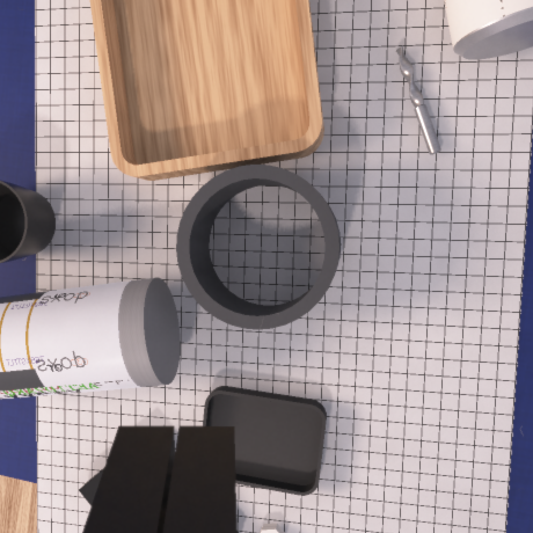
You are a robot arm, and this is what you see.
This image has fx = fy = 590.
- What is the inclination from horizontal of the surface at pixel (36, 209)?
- 85°
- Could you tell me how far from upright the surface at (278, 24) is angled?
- 90°
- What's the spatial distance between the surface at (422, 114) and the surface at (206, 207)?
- 14 cm
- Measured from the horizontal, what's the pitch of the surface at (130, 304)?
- 39°
